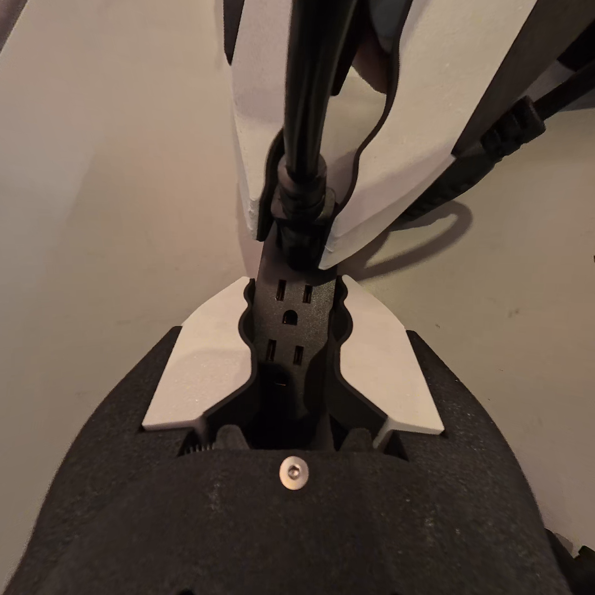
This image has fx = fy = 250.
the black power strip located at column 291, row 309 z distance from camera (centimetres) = 11.6
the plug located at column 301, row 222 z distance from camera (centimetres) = 8.6
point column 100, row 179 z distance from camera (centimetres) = 16.1
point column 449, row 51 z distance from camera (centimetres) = 6.3
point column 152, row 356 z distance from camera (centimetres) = 7.9
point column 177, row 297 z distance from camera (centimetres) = 14.6
